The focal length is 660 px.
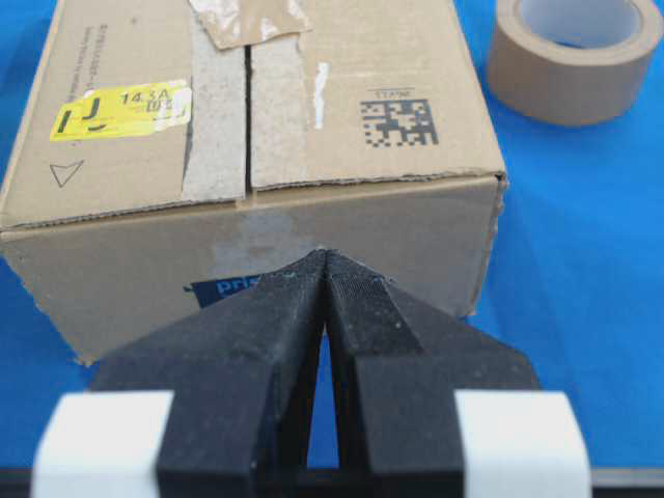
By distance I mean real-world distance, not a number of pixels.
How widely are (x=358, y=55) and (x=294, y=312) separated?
22.3 cm

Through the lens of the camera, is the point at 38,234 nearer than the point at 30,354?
Yes

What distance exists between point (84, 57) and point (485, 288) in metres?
0.224

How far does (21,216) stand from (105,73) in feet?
0.289

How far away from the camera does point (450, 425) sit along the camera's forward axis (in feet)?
0.208

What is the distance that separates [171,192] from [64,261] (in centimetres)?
5.2

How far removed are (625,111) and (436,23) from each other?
18.2 centimetres

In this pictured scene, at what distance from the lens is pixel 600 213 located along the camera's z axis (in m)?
0.368

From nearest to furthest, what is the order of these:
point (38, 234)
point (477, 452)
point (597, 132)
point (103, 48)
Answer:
point (477, 452) → point (38, 234) → point (103, 48) → point (597, 132)

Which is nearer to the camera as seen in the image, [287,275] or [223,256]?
[287,275]

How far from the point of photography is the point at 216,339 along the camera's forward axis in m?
0.082

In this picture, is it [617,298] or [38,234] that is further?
[617,298]

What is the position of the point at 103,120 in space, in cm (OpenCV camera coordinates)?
(-9.0, -5.1, 27.3)

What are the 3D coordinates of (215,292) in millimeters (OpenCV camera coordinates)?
(-45, 20, 280)

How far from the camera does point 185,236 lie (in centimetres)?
25.0

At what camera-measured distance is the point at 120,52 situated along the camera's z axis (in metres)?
0.307

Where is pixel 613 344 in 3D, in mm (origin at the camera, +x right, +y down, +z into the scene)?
(139, 48, 313)

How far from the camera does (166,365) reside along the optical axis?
0.070 metres

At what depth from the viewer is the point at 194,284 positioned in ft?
0.901

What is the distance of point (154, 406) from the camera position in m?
0.065

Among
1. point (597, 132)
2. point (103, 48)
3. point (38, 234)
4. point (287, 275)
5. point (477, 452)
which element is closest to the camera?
point (477, 452)

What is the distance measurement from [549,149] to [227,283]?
0.232m

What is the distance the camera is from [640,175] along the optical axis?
15.26 inches
